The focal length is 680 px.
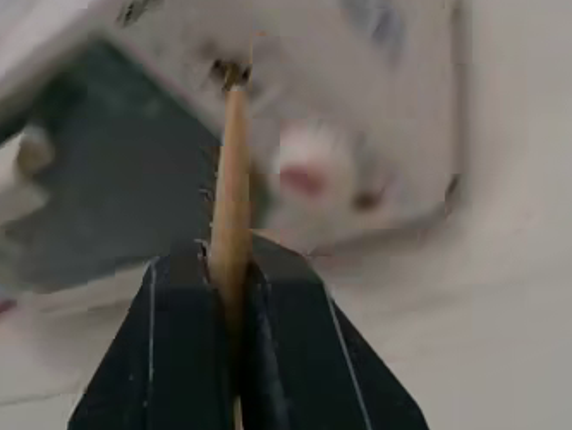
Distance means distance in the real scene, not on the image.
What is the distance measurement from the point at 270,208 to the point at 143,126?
7.0 cm

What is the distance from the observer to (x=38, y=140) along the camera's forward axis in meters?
0.290

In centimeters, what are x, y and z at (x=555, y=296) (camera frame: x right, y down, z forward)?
(10.8, 3.3, 29.2)

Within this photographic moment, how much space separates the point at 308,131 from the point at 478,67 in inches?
6.01

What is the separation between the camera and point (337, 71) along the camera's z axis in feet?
0.853

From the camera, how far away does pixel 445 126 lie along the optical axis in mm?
321

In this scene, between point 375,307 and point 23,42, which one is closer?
point 23,42

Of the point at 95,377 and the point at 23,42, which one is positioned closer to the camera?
the point at 95,377

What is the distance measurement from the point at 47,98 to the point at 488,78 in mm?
232

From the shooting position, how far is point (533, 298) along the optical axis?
298 mm

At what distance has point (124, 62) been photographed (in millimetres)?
260

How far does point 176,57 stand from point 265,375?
20.3 centimetres

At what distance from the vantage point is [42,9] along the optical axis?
28.7 cm

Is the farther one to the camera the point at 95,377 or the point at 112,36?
the point at 112,36

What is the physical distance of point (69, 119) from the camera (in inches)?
11.61

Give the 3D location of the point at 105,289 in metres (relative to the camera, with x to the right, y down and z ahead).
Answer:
(-0.122, 0.051, 0.449)

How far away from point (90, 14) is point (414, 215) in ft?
0.539

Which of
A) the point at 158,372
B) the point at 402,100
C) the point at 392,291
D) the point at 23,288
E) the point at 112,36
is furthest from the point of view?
the point at 23,288

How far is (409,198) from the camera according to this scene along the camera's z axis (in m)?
0.303

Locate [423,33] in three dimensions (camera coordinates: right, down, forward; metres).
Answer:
(0.064, -0.086, 0.332)

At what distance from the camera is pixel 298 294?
0.252 feet

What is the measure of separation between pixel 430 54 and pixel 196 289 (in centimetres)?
28.1

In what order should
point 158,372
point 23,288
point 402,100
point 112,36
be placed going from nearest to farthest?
point 158,372 < point 112,36 < point 402,100 < point 23,288
